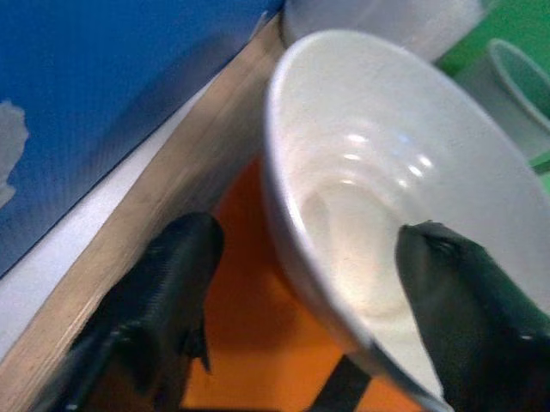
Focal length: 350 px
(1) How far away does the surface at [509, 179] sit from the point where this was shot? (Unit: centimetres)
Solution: ~18.3 cm.
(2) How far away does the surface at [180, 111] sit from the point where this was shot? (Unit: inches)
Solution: ~7.1 in.
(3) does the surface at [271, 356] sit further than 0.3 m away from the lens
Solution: No.
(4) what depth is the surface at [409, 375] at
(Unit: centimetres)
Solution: ~9.3 cm.
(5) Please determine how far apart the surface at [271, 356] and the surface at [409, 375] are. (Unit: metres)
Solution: ~0.061 m.
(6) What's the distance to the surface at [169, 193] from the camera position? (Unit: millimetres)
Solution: ~156 mm.
